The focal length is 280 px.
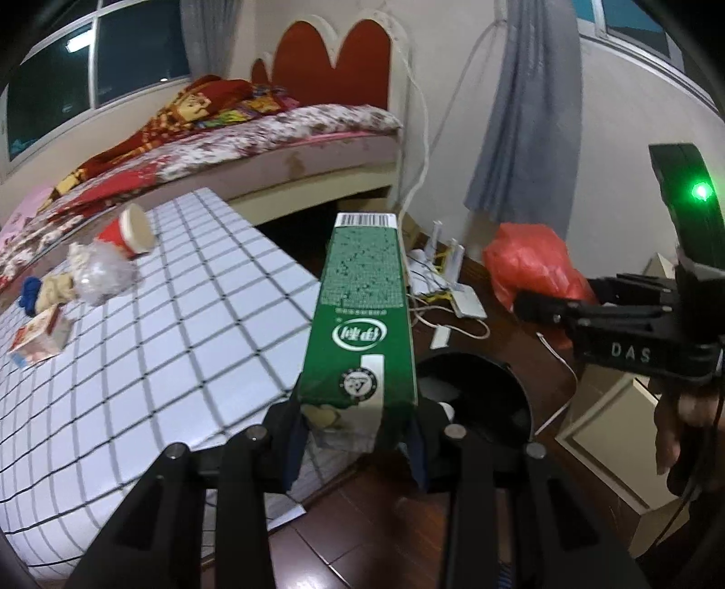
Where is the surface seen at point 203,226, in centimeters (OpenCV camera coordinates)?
(-21.6, -11.8, 34.4)

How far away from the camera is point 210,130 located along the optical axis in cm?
100.4

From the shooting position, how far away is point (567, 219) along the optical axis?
1.609 feet

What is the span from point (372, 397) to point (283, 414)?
0.03 m

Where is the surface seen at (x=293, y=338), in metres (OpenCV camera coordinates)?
(-0.044, 0.021, 0.195)

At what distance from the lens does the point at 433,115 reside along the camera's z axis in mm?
762

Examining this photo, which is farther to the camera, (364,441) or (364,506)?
(364,506)

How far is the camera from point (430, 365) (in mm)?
451

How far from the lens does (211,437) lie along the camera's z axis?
139mm

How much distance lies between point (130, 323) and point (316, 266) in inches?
32.90

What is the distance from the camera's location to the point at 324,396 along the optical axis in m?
0.08

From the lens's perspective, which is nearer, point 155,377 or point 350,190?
point 155,377

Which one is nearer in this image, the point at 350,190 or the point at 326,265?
the point at 326,265

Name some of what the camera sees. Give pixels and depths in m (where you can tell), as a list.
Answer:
- small box [38, 335]
- red paper cup [129, 228]: 0.259 m
- black trash bin [480, 398]: 0.474 m
- clear plastic wad [101, 275]
- checked table [158, 340]: 0.193 m

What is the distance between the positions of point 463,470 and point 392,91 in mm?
1088

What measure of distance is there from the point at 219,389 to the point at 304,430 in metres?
0.10

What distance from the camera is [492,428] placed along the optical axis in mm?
453

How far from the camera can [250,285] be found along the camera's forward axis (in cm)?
24.0
